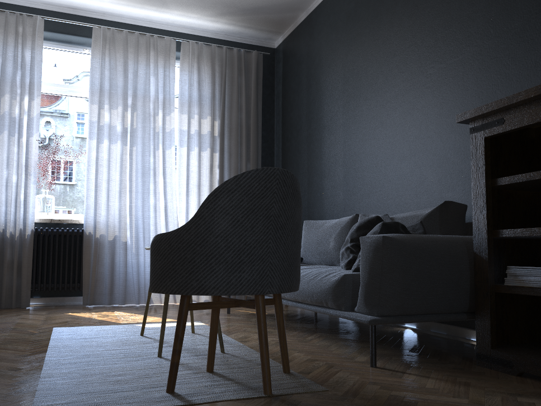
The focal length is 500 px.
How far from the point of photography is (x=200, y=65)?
17.5 feet

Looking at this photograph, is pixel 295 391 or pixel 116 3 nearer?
pixel 295 391

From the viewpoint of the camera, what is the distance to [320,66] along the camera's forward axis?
15.8ft

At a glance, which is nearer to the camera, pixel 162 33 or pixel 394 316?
pixel 394 316

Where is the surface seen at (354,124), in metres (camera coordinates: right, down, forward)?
(0.70, -0.66, 4.18)

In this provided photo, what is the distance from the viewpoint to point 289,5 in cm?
504

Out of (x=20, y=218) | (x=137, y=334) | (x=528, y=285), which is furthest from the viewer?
(x=20, y=218)

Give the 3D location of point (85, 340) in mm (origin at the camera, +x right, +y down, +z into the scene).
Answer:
(-1065, 788, 2830)

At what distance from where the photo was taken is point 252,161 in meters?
5.46

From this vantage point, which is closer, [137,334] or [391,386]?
[391,386]

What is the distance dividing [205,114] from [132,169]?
3.23 feet

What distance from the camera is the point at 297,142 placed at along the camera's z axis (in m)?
5.22

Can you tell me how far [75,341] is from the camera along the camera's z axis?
277cm

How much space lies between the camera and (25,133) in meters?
4.70

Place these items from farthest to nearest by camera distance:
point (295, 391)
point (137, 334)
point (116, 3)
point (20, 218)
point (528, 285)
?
point (116, 3), point (20, 218), point (137, 334), point (528, 285), point (295, 391)

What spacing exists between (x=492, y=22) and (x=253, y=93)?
10.1 ft

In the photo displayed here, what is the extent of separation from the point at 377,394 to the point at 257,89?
4316 mm

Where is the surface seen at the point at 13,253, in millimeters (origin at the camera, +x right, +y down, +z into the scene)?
(-2359, 462, 4526)

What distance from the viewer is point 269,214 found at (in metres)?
1.79

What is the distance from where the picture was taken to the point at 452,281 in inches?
90.4

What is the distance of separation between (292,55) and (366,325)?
3.16 metres

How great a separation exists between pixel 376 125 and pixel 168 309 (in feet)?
7.99

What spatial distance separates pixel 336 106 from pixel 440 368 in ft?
9.18
